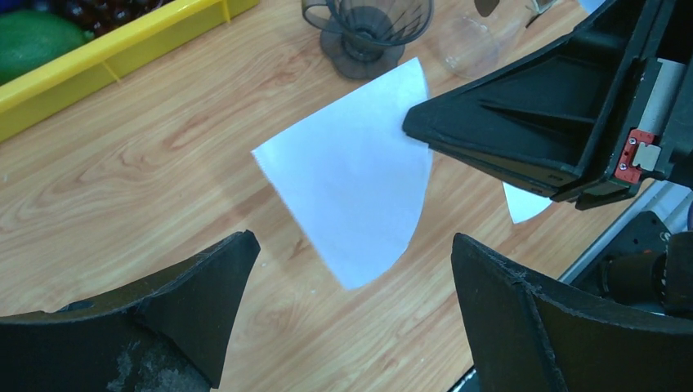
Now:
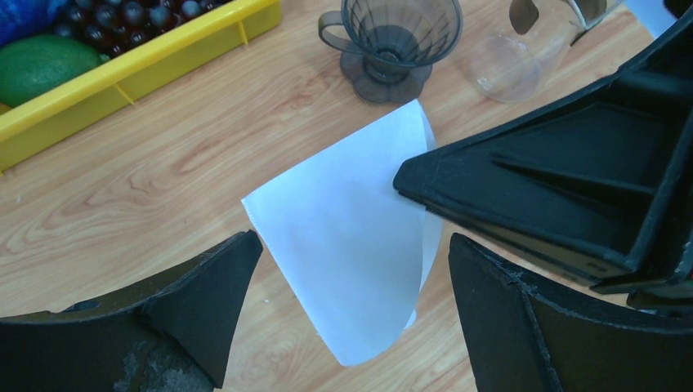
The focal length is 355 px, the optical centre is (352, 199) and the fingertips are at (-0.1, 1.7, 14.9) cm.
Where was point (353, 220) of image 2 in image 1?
[363, 160]
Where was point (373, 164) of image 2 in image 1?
[381, 112]
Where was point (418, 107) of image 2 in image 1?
[417, 63]
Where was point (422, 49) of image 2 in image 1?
[396, 29]
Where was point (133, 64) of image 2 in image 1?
[122, 42]
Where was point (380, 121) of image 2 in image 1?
[384, 76]
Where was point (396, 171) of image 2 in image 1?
[404, 116]
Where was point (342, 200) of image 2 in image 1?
[353, 143]
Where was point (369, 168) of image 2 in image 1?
[378, 116]
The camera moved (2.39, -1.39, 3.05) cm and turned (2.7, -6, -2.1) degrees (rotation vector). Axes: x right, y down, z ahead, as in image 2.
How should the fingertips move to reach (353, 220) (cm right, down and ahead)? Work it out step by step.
In image 1: (363, 160)
Lens distortion: small
Corrected for the turn = (363, 160) rotated by (-2.7, 6, 2.1) degrees = (401, 178)
Shift in x = 401 - 353 = 48 px
Pixels from centre = 401 - 352 = 49 px
Depth = (focal length * move right - pixels from centre * move ahead) / shift = (355 * 2.39 - 49 * 3.05) / 48 = (848.45 - 149.45) / 48 = 699 / 48 = 14.6 cm
Right of the camera = (x - centre x) * depth / focal length = (353 - 352) * 14.6 / 355 = 0.0 cm
Down from the camera = (y - centre y) * depth / focal length = (220 - 199) * 14.6 / 355 = 0.9 cm
From the fingertips = (right, down, depth) - fingertips = (0.0, 0.9, 14.6) - (-0.1, 1.7, 14.9) = (0.1, -0.8, -0.3) cm
Would the fingertips close on that exact spot? yes
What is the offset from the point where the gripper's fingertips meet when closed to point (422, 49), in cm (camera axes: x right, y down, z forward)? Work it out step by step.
In image 1: (396, 29)
Lens distortion: small
Corrected for the turn = (396, 29) rotated by (-2.7, 6, 2.1) degrees = (439, 48)
Shift in x = 439 - 422 = 17 px
Pixels from centre = 439 - 352 = 87 px
Depth = (focal length * move right - pixels from centre * move ahead) / shift = (355 * 2.39 - 87 * 3.05) / 17 = (848.45 - 265.35) / 17 = 583.1 / 17 = 34.3 cm
Right of the camera = (x - centre x) * depth / focal length = (422 - 352) * 34.3 / 355 = 6.8 cm
Down from the camera = (y - centre y) * depth / focal length = (49 - 199) * 34.3 / 355 = -14.5 cm
From the fingertips = (right, down, depth) - fingertips = (6.8, -14.5, 34.3) - (-0.1, 1.7, 14.9) = (6.9, -16.2, 19.4) cm
Would the fingertips close on that exact spot? no
